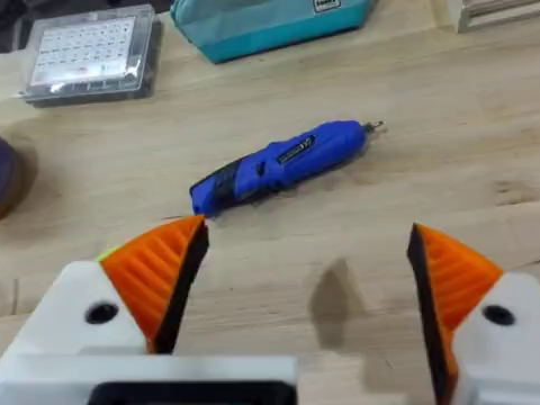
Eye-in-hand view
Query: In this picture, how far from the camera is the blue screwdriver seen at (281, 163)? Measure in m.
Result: 0.434 meters.
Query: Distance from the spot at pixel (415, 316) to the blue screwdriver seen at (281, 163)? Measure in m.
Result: 0.203 meters.
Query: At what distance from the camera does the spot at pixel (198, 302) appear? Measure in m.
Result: 0.459 meters.
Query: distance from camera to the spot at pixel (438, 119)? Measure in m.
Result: 0.447 meters.
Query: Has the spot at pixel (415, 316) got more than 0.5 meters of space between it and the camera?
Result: No.
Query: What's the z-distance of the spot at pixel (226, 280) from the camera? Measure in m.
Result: 0.458 meters.
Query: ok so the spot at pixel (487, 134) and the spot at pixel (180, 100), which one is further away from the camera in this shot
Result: The spot at pixel (180, 100).
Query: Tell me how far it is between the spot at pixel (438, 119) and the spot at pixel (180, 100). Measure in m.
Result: 0.325 meters.
